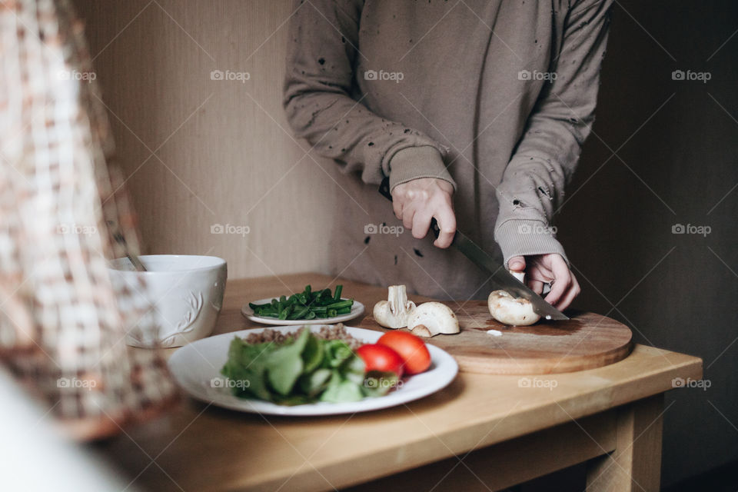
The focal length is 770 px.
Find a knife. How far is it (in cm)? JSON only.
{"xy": [491, 267], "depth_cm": 96.0}
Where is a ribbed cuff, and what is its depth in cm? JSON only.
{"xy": [527, 239], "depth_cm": 106.7}
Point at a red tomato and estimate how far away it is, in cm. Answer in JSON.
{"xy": [408, 350], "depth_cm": 72.0}
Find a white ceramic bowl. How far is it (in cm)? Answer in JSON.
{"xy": [171, 297], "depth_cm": 79.2}
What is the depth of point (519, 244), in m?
1.07
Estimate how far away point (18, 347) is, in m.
0.46
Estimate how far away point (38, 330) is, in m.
0.46
